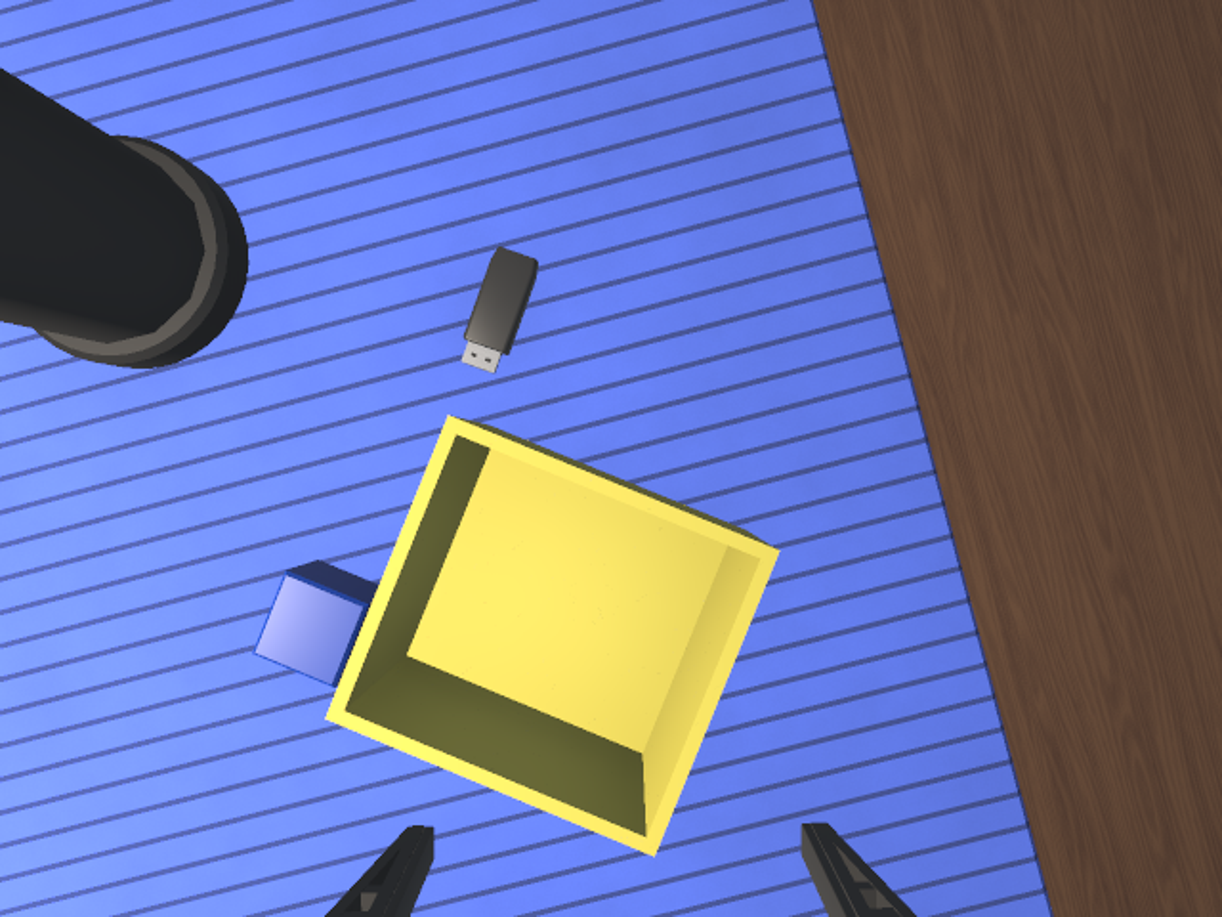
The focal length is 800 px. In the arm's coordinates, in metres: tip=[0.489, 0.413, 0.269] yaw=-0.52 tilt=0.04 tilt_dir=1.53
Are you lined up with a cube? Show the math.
Cube: at (316, 621)
Spot straight below the gripper: (623, 631)
Offset right in the picture ~ -0.113 m
Offset up in the picture ~ 0.010 m
Picture right, in the arm's axes = (cos(yaw), sin(yaw)) = (cos(-0.52), sin(-0.52)) = (0.868, -0.497)
Picture up, in the arm's axes = (-sin(yaw), cos(yaw)) = (0.497, 0.868)
Move = offset right * picture right + offset up * picture up = -0.113 * (0.868, -0.497) + 0.010 * (0.497, 0.868) = (-0.093, 0.065) m
Target = tip + move = (0.489, 0.413) + (-0.093, 0.065) = (0.396, 0.478) m
Distance to move = sqrt((-0.093)**2 + 0.065**2) = 0.113 m
Lined up (within 0.02 m)? 0.113 >= 0.02, so no
